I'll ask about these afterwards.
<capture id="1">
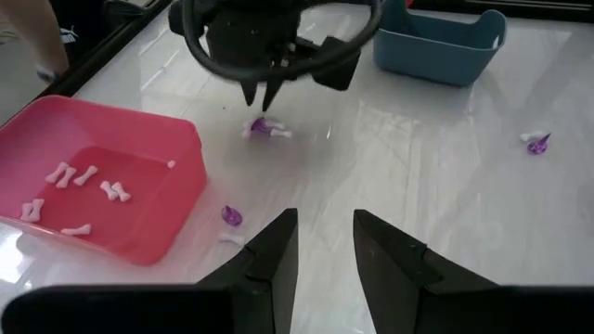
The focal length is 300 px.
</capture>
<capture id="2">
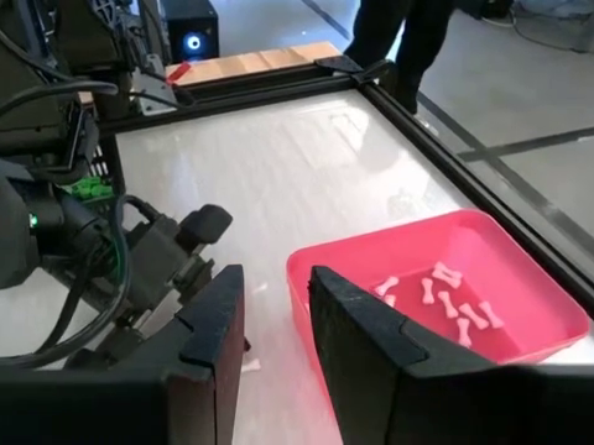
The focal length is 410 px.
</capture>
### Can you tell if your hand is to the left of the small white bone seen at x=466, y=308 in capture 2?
Yes.

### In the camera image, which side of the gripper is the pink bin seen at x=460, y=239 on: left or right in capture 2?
Right.

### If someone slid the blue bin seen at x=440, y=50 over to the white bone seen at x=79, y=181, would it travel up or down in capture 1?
Down.

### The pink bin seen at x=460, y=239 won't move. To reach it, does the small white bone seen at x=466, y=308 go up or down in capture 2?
Up.

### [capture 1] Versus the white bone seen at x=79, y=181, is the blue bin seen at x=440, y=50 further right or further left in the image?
Right.

